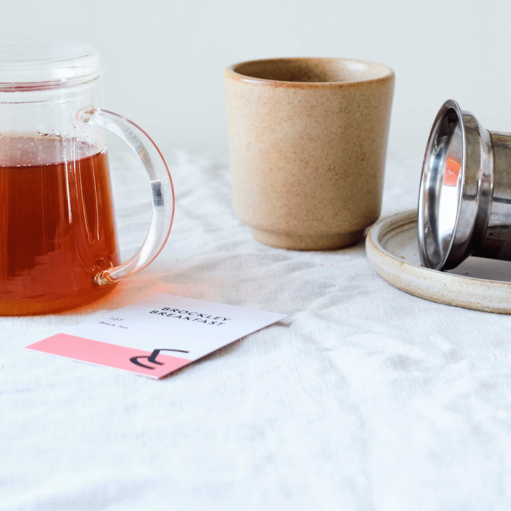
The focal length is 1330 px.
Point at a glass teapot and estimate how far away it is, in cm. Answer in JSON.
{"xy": [23, 182], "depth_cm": 57.4}
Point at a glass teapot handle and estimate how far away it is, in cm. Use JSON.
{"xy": [155, 184], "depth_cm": 58.0}
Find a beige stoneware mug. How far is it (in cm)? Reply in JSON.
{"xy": [309, 148], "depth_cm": 65.9}
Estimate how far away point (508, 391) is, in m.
0.516
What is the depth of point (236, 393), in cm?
51.4
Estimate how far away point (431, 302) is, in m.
0.602
